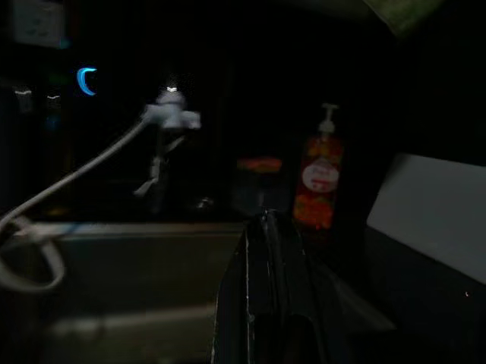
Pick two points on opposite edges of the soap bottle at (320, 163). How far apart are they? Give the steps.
True size ~ 26.6 cm
Edges: (310, 227), (330, 104)
Size in the image = sqrt((330 - 310)**2 + (227 - 104)**2) = 125 px
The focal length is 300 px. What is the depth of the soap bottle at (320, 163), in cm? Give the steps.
Distance from the camera = focal length * true size / size in the image = 300 * 26.6 / 125 = 63.8 cm
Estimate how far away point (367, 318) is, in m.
0.406
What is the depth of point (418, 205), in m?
0.636
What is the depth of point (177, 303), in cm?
64.2
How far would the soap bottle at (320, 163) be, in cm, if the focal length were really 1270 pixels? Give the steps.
Distance from the camera = focal length * true size / size in the image = 1270 * 26.6 / 125 = 270.3 cm
